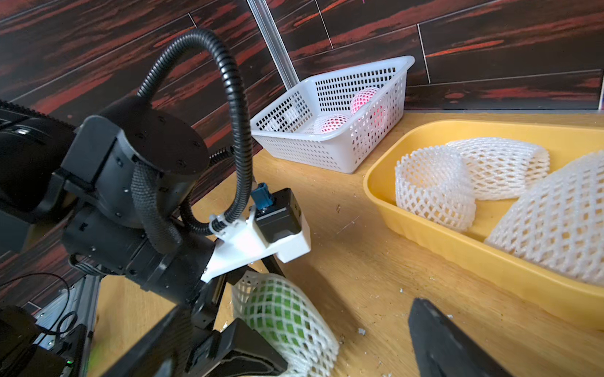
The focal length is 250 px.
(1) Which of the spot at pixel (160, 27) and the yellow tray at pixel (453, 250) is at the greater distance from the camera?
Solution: spot at pixel (160, 27)
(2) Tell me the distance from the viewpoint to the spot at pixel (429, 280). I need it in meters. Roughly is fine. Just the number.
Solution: 0.26
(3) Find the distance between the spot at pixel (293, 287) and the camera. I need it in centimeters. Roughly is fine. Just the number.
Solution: 23
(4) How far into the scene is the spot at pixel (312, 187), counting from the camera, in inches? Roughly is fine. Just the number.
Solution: 19
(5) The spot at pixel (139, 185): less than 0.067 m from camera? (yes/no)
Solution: No
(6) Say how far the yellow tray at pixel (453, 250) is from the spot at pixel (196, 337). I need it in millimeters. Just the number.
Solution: 231
